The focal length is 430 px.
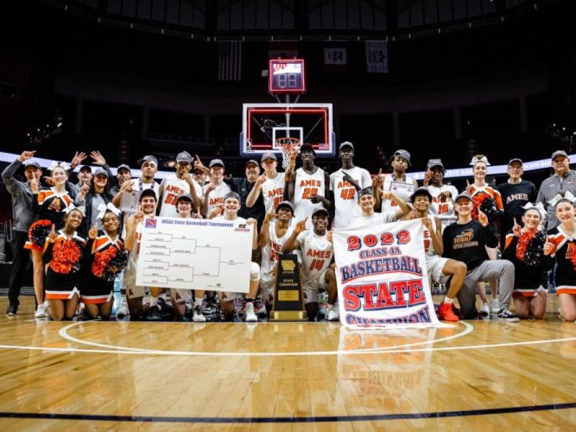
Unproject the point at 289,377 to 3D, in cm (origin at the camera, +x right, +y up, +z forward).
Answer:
(1, -91, 245)

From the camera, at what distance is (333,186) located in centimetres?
626

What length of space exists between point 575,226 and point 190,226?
4691 millimetres

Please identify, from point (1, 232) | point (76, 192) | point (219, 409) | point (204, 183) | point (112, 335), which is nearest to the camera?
point (219, 409)

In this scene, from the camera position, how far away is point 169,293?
6.59m

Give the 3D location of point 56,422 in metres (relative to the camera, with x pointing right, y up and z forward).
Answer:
(-0.91, -0.82, 1.75)

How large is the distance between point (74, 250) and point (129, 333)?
66.9 inches

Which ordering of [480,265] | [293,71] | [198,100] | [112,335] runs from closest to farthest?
[112,335] < [480,265] < [293,71] < [198,100]

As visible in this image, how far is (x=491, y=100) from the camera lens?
71.7ft

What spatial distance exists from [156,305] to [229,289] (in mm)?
1117

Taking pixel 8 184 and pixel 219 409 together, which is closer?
pixel 219 409

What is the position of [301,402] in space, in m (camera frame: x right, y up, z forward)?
(0.06, -0.85, 1.97)

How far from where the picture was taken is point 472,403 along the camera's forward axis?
191 cm

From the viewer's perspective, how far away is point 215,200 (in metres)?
6.84

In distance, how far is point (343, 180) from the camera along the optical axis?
6.16 m

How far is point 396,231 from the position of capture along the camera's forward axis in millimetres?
5153

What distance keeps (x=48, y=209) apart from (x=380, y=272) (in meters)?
4.47

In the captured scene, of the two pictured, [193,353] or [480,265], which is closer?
[193,353]

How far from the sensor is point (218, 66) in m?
20.2

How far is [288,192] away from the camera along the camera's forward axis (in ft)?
20.3

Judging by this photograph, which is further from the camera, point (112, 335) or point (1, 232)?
point (1, 232)

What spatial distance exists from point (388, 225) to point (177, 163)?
10.9 ft

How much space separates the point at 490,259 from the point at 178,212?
14.2ft
